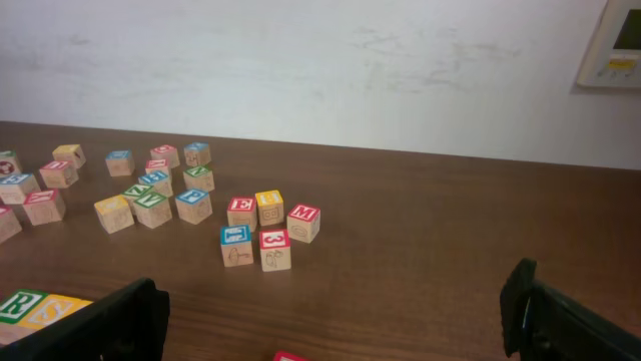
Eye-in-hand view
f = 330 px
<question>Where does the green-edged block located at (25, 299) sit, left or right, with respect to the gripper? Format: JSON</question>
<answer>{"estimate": "left"}</answer>
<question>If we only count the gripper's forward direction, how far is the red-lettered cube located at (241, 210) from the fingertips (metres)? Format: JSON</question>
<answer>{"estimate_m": 0.263}</answer>
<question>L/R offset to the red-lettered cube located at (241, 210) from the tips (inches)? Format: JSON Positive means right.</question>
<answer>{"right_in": -3.6}</answer>
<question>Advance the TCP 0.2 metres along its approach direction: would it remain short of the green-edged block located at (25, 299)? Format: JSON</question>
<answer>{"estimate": false}</answer>
